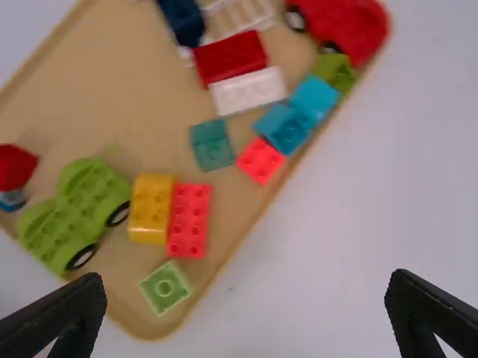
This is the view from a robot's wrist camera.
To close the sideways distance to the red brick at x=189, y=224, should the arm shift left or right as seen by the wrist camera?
Left
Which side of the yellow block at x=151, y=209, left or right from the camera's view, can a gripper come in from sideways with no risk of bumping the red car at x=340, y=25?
Left
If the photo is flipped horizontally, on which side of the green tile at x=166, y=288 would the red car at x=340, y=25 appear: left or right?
Left
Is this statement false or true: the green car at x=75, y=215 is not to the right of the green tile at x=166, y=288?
True
